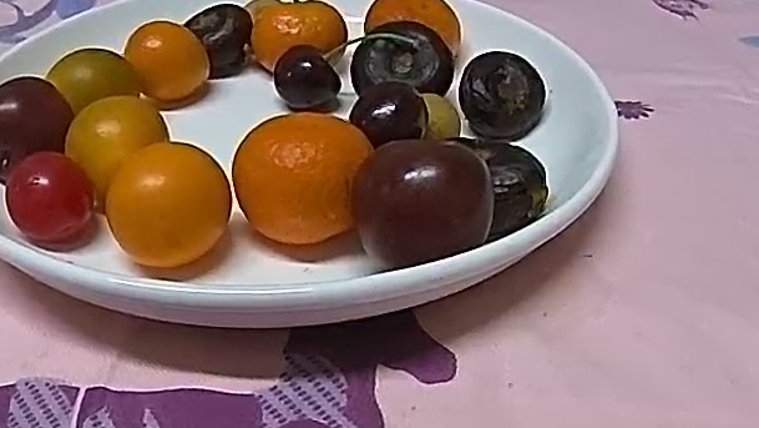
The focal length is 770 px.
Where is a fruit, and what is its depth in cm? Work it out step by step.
Position in the image: (264, 131)
Edges: (279, 248), (314, 113)
Size in pixels = √((314 - 279)² + (248 - 113)²) = 139 px
Actual size ≈ 4.3 cm
Distance from the camera = focal length · actual size / size in pixels = 770 · 4.3 / 139 = 23.8 cm
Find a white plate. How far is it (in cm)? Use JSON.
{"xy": [576, 194], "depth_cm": 21.7}
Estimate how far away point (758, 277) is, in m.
0.231
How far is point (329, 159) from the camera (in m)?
0.223
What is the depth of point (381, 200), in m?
0.205
